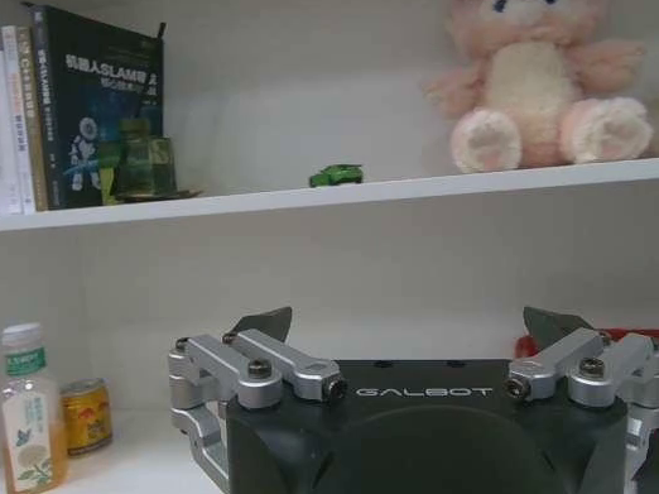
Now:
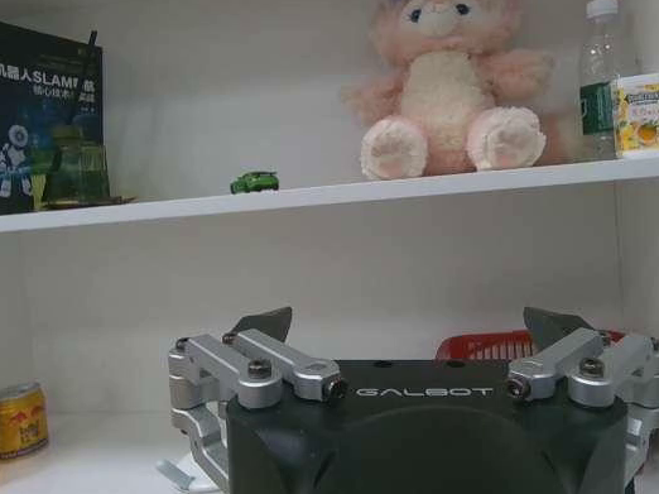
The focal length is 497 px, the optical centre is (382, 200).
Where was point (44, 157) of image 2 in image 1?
[112, 150]
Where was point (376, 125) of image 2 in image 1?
[472, 116]
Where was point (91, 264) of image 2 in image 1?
[149, 260]
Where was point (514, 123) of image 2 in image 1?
[621, 113]
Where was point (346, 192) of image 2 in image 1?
[445, 185]
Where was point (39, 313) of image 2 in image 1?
[96, 309]
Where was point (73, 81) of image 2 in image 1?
[137, 74]
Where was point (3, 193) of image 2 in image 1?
[75, 187]
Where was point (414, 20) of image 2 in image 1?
[499, 10]
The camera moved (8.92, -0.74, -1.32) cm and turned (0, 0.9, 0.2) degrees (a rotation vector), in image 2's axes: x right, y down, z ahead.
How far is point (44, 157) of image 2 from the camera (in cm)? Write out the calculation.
Same point in image 1: (112, 150)
Lens distortion: small
Without the rotation = (112, 150) rotated by (0, -0.9, -0.2) degrees = (102, 151)
Shift in x = 102 - 44 = 58 px
Pixels from centre = 102 - 382 = -280 px
Depth = (focal length * move right - pixels from centre * move ahead) / shift = (497 * 8.92 - (-280) * (-1.32)) / 58 = (4433.24 - 369.6) / 58 = 4063.64 / 58 = 70.1 cm
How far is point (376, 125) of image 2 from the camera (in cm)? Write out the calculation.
Same point in image 1: (472, 116)
Lens distortion: small
Without the rotation = (472, 116) rotated by (0, -0.9, -0.2) degrees = (464, 116)
Shift in x = 464 - 376 = 88 px
Pixels from centre = 464 - 382 = 82 px
Depth = (focal length * move right - pixels from centre * move ahead) / shift = (497 * 8.92 - 82 * (-1.32)) / 88 = (4433.24 - (-108.24)) / 88 = 4541.48 / 88 = 51.6 cm
